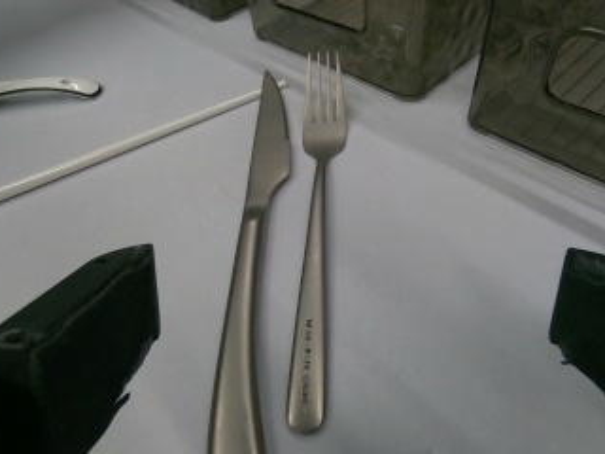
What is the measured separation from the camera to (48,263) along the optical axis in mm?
195

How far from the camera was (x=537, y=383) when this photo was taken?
131 millimetres

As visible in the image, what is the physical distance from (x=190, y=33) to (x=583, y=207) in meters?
0.30

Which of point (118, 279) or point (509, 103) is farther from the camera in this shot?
point (509, 103)

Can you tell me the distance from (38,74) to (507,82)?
1.080 feet

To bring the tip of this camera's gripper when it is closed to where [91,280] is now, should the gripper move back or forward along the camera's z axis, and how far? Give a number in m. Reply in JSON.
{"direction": "back", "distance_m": 0.043}

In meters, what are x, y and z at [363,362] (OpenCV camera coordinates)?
(0.022, 0.048, 0.144)

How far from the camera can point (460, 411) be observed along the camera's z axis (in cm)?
12.9

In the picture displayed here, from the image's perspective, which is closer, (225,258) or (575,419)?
(575,419)

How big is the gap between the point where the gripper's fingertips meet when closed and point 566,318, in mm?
54

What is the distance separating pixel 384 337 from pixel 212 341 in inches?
2.55

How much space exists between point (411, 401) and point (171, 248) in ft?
0.40

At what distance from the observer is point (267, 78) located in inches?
10.44

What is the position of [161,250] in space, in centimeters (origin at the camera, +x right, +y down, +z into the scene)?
(-6.4, 1.1, 19.0)

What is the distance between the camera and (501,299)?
151mm

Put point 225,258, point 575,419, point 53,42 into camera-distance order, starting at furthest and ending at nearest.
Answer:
point 53,42 > point 225,258 > point 575,419

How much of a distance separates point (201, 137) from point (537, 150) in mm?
178

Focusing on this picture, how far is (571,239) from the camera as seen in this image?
16.2 cm

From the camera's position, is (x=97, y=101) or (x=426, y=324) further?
(x=97, y=101)

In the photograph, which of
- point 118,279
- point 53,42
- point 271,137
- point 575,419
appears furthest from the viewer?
point 53,42

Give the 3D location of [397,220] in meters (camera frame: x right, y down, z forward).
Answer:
(0.042, -0.003, 0.181)

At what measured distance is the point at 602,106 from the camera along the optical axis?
20.8 centimetres

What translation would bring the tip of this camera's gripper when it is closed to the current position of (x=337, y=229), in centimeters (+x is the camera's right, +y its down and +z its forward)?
(0.4, -0.5, 7.0)

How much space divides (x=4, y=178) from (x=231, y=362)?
0.19 metres

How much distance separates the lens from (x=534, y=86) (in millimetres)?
177

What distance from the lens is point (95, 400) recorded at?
0.217 feet

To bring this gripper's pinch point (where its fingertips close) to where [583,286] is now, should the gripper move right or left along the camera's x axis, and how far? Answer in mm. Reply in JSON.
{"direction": "right", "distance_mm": 40}
